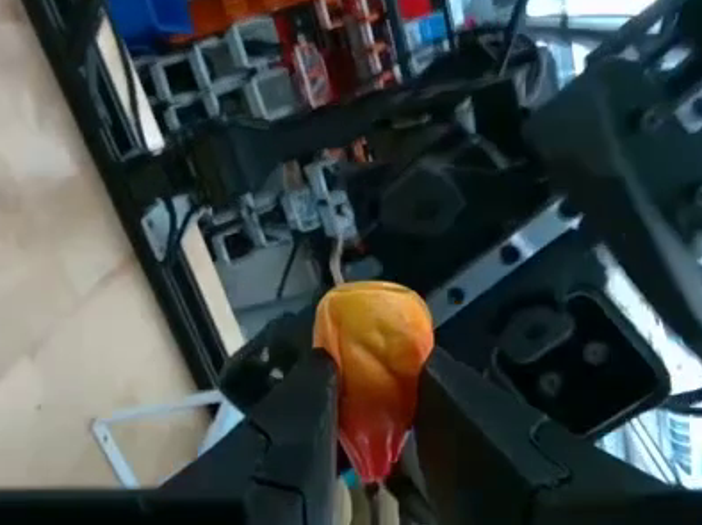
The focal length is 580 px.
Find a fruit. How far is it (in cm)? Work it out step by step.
Position in the image: (369, 358)
Endpoints: (373, 282), (373, 481)
Apparent size = 481 - 282 = 199 px
Actual size ≈ 3.7 cm
Depth = focal length · actual size / apparent size = 580 · 3.7 / 199 = 10.8 cm
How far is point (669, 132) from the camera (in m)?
0.14
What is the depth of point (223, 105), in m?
2.23
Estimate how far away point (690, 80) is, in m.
0.15
